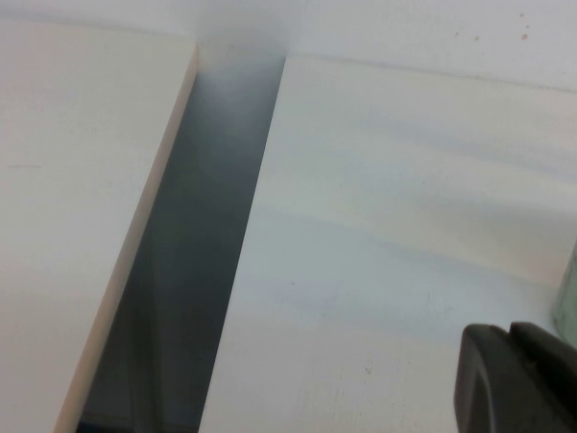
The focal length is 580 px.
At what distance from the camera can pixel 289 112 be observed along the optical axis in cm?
52.5

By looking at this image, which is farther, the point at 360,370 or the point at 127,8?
the point at 127,8

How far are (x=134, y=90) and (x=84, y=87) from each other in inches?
1.76

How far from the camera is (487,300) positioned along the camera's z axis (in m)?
0.364

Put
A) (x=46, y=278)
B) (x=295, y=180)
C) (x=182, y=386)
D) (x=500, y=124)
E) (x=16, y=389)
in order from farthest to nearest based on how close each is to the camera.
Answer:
(x=182, y=386), (x=500, y=124), (x=295, y=180), (x=46, y=278), (x=16, y=389)

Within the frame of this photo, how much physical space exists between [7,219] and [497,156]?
0.384m

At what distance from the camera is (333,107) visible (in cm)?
54.0

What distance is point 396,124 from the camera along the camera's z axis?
1.725 feet

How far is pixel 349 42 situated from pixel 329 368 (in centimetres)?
39.3

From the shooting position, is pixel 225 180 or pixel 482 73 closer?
pixel 482 73

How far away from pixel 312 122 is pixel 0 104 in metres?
0.266

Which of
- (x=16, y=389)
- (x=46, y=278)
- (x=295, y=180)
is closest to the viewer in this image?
(x=16, y=389)

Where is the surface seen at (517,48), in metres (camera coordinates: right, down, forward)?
(0.228, -0.167, 0.586)

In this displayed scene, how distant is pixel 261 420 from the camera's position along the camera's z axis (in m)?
0.285

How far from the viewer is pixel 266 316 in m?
0.335

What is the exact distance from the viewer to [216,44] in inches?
24.46

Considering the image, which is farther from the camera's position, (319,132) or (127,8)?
(127,8)

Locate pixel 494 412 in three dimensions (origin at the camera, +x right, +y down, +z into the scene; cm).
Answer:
(2.9, 2.7, 8.1)

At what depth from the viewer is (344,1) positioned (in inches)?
22.77

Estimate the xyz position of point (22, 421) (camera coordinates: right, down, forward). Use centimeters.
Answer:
(-12.6, 9.7, 27.4)

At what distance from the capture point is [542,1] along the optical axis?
55.5 cm

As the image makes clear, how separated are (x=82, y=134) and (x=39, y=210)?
99 mm

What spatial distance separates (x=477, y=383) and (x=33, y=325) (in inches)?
11.01
